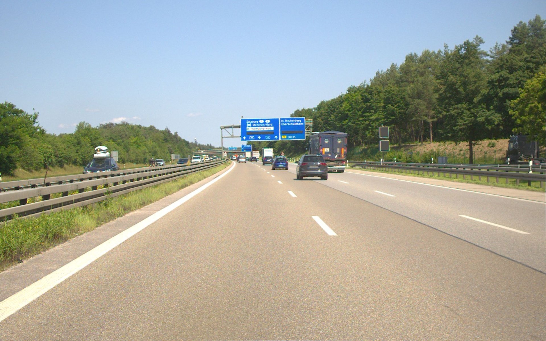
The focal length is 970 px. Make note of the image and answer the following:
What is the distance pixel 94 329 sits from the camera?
27.7ft

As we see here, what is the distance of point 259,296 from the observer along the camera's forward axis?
1048 cm

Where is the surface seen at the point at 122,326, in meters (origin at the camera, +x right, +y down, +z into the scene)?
(-1.29, 1.38, 8.48)

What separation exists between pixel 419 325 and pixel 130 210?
16.4 meters

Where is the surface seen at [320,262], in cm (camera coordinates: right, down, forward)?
(69, 133, 1357)

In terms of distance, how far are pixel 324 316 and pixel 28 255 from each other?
630 cm

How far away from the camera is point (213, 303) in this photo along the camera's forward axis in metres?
9.84

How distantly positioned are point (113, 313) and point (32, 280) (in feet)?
9.26

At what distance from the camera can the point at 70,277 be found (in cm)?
1181

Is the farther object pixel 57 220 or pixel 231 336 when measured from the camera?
pixel 57 220

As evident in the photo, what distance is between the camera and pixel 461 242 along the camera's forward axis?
663 inches

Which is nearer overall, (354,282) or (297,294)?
(297,294)

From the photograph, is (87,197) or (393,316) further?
(87,197)

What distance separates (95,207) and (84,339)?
50.2ft

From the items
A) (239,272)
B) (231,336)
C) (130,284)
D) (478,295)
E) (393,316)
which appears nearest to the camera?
(231,336)

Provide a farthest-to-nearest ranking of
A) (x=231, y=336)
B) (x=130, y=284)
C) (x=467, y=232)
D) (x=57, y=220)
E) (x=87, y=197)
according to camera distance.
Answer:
(x=87, y=197) → (x=467, y=232) → (x=57, y=220) → (x=130, y=284) → (x=231, y=336)

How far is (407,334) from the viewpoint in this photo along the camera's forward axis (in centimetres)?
826

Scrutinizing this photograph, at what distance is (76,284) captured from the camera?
11.2m

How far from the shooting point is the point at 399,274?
1226 centimetres

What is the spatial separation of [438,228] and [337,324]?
11841 millimetres

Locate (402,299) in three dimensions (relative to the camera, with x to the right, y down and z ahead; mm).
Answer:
(1376, 1374, 10192)

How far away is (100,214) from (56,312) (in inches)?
499

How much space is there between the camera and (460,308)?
959 centimetres
